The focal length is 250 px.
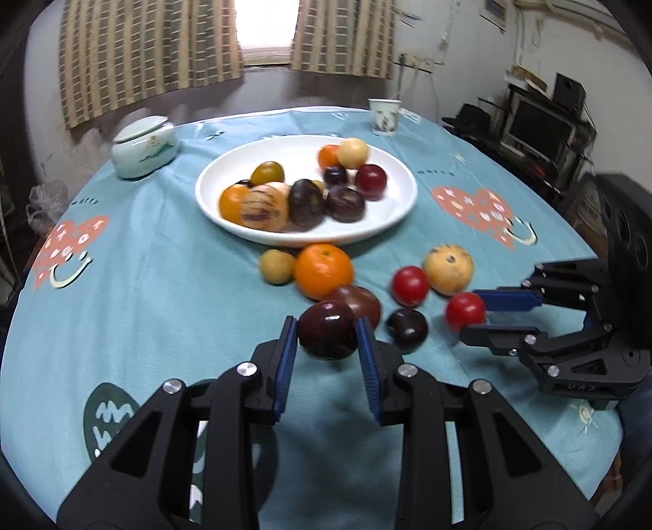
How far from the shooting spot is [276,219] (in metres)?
0.197

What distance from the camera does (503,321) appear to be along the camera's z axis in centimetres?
17.9

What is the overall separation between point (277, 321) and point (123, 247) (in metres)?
0.196

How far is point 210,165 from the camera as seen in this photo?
279mm

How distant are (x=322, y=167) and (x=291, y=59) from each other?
0.795 m

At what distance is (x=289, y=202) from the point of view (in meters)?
0.213

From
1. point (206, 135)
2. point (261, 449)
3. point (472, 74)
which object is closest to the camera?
point (261, 449)

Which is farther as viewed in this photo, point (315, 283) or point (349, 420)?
point (315, 283)

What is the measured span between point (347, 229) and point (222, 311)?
136 mm

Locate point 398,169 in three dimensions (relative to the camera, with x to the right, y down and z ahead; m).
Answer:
(0.094, -0.115, 0.299)

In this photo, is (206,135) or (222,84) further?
(222,84)

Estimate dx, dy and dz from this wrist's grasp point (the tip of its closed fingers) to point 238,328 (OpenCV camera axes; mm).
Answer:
(-61, 14, 33)

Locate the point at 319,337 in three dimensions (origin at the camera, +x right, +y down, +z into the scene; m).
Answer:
(-0.003, 0.036, 0.110)

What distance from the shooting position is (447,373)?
0.147 meters

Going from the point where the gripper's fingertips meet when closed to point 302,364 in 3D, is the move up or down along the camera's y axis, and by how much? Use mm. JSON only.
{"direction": "down", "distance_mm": 33}

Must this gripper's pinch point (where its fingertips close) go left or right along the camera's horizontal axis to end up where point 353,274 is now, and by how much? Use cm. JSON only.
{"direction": "right", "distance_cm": 2.0}

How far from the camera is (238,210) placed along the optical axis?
20.9cm

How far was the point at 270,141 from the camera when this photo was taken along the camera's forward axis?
0.345 m

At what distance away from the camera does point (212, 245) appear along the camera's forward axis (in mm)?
221

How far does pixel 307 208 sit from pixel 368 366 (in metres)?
0.160

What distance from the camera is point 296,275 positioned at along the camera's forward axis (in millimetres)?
177

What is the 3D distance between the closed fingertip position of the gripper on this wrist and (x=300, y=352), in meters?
0.040

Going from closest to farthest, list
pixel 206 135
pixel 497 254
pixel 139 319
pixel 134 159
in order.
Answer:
1. pixel 139 319
2. pixel 497 254
3. pixel 134 159
4. pixel 206 135

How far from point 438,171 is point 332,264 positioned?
314mm

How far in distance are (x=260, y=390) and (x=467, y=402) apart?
0.068 m

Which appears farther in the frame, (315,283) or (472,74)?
(472,74)

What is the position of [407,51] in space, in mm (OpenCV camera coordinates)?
(405, -1023, 874)
